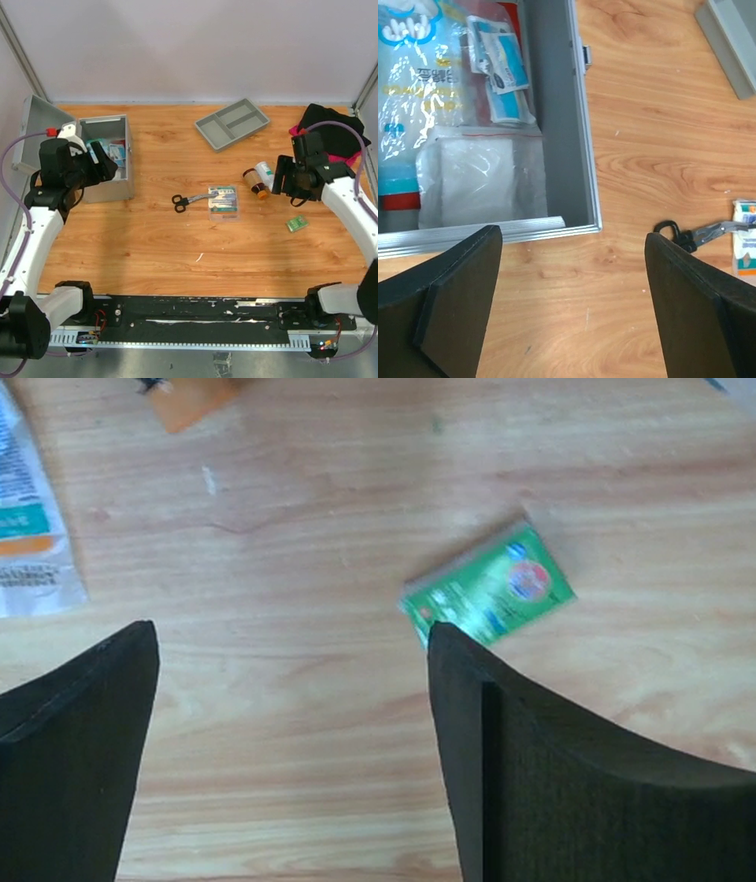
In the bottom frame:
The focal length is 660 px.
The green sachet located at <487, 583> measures 3.5 centimeters across.
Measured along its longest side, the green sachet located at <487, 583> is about 5.7 centimeters.
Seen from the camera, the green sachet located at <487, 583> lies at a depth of 24.4 centimeters.
